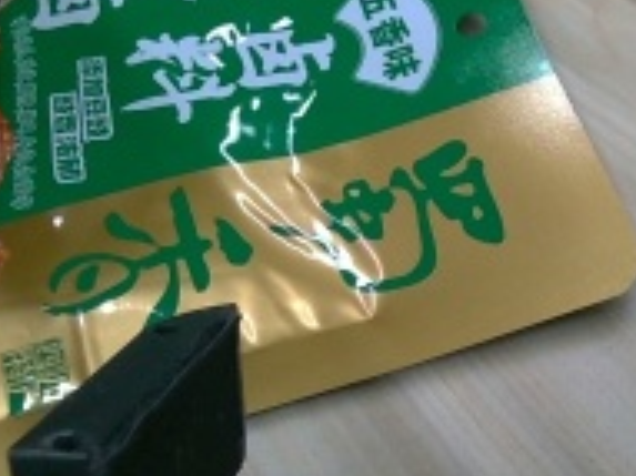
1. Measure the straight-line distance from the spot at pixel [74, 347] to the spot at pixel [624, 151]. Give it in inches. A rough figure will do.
5
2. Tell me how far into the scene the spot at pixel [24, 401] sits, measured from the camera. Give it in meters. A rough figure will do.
0.15
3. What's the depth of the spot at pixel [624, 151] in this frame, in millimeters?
166
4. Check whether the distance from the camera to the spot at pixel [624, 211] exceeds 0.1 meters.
Yes.
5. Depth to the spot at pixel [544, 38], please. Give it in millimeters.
190
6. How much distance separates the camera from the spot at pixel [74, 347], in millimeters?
158
